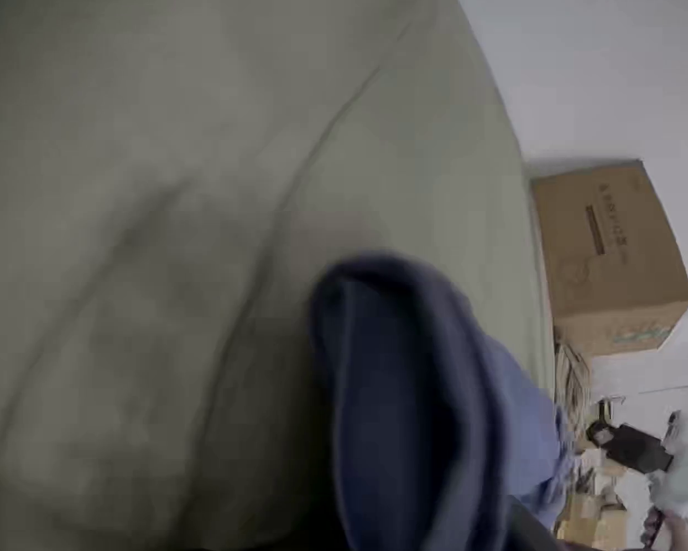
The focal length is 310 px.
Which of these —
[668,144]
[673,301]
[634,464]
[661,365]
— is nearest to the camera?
[634,464]

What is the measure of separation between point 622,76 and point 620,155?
1.159ft

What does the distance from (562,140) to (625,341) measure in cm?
77.5

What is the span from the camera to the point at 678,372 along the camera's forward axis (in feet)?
5.353

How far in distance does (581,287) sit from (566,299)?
66 mm

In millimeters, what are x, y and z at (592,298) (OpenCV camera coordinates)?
(727, 47, 729)

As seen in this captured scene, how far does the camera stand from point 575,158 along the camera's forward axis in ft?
2.982

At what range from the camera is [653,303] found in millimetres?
581

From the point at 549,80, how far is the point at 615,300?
2.312ft

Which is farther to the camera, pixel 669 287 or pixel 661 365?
pixel 661 365

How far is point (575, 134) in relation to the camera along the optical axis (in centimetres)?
82.6

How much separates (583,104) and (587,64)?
155 millimetres

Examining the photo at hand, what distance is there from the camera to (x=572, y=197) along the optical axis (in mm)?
916

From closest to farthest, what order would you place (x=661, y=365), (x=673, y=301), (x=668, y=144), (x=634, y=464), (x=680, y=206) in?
(x=634, y=464) < (x=673, y=301) < (x=668, y=144) < (x=680, y=206) < (x=661, y=365)

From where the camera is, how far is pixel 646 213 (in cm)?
69.0

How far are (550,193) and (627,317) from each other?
21.65 inches

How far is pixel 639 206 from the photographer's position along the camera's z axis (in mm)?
718

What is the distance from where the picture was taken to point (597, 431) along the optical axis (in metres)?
0.260

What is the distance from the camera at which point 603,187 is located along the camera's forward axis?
0.842m

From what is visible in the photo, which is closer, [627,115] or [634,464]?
[634,464]

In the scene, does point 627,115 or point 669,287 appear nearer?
point 669,287

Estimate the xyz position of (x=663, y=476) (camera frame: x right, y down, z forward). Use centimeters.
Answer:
(34.6, 21.8, 16.6)

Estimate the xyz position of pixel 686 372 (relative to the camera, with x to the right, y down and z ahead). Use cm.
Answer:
(312.9, 80.5, 157.3)
